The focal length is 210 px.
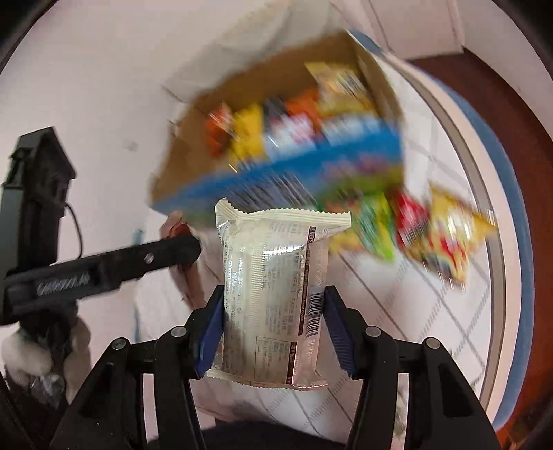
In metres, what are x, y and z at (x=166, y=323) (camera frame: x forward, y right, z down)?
(0.393, -0.243, 0.195)

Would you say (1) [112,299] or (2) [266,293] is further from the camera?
(1) [112,299]

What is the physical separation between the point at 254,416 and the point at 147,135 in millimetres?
1627

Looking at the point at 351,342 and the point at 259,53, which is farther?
the point at 259,53

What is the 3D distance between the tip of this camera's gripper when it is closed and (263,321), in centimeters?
3.2

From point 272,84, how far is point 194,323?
1.253 ft

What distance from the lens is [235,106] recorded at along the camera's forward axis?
1.186 ft

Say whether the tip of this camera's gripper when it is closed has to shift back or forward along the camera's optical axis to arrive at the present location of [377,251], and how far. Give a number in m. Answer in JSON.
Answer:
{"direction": "forward", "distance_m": 0.089}

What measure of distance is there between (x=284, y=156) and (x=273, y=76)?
0.241 meters

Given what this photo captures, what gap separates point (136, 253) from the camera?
0.490ft

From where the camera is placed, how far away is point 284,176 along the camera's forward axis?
19.6 centimetres

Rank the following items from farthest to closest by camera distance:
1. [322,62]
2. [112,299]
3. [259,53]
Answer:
[259,53], [112,299], [322,62]

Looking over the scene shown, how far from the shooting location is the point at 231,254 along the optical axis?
0.351 ft

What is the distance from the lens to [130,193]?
3.445 feet

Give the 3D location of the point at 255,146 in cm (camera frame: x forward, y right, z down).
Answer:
(33.9, -3.8, -14.8)

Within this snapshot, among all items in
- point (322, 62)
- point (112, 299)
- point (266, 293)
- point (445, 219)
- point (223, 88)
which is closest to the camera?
point (266, 293)

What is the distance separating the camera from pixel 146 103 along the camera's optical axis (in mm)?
1164

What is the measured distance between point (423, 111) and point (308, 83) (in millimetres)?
200

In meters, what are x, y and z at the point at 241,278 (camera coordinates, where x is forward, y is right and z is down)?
(0.103, -0.018, 0.022)

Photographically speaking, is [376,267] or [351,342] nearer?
[351,342]

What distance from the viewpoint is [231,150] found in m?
0.383

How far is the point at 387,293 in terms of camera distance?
0.200 metres

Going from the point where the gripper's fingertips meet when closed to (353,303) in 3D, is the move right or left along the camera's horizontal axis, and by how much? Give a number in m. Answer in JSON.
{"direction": "right", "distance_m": 0.083}

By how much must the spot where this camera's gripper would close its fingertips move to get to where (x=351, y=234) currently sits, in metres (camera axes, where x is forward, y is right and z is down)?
(0.109, 0.085, -0.036)

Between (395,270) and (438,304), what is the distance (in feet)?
0.209

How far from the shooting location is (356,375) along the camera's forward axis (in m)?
0.063
